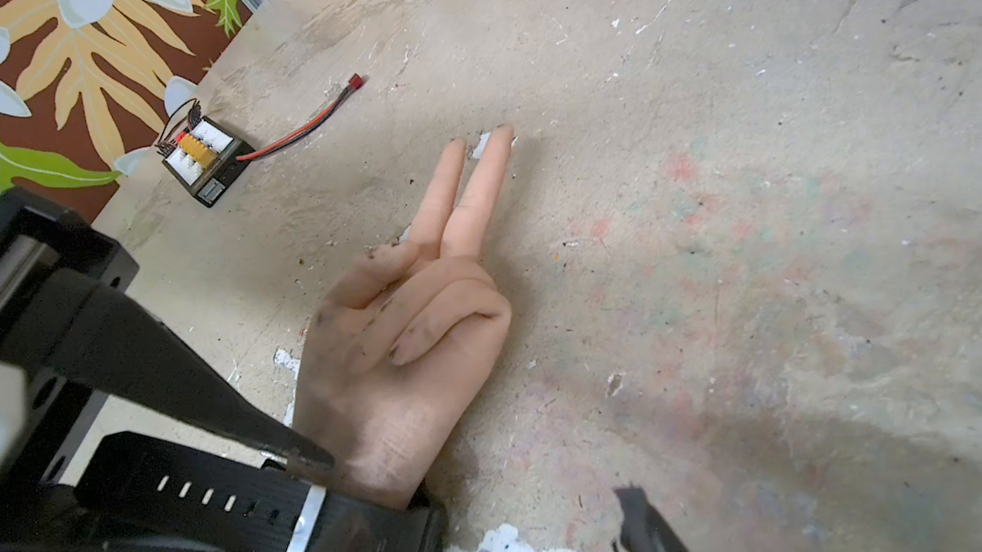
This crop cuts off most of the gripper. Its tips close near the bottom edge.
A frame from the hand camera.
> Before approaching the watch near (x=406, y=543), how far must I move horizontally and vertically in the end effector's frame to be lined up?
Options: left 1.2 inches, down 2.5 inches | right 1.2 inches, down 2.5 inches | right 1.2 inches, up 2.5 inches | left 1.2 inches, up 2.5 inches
left 1.2 inches, down 2.5 inches
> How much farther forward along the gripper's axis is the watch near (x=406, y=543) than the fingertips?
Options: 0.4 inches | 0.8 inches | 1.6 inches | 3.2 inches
1.6 inches
